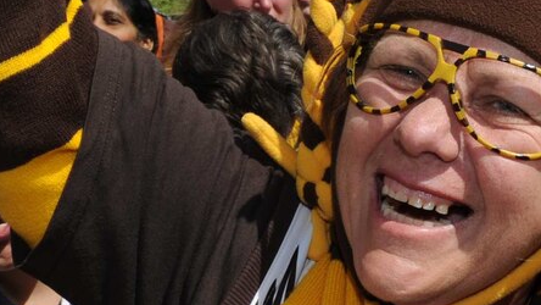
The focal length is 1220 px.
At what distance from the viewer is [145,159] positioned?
1.66 m

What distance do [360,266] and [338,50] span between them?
1.16 ft

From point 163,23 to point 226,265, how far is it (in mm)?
3604

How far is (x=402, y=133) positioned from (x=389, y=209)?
12 cm

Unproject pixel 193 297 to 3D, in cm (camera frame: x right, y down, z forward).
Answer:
(-11, 20, 169)

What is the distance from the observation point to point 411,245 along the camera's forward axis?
1655 mm

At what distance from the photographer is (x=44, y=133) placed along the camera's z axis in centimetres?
156

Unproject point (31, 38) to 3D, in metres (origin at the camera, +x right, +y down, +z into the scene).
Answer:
(-0.30, -0.14, 1.53)

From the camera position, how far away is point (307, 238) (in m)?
1.78

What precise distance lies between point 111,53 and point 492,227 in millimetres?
571

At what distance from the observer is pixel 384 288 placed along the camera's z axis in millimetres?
1651

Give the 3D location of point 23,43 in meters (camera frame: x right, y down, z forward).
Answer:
(-0.31, -0.14, 1.53)

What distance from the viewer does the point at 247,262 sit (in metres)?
1.71

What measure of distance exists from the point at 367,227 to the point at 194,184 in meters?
0.25

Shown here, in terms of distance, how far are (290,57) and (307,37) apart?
1.01 m

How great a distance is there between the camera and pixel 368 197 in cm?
171

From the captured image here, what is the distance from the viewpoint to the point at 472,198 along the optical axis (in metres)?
1.65

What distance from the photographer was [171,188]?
1.68 meters
